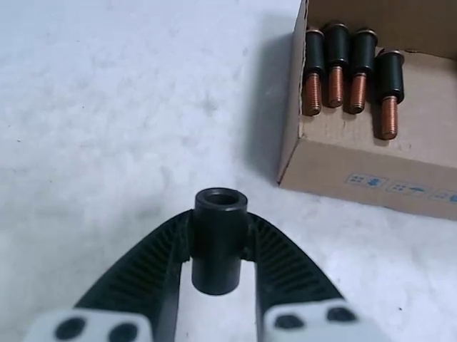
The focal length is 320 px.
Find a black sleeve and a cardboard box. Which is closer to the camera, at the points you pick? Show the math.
Black sleeve: at (220, 214), depth ≈ 11.3 cm
Cardboard box: at (343, 171), depth ≈ 16.3 cm
Compare the depths: 11.3 < 16.3
Answer: black sleeve
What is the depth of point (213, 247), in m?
0.117
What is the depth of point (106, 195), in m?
0.189
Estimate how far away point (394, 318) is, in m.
0.162
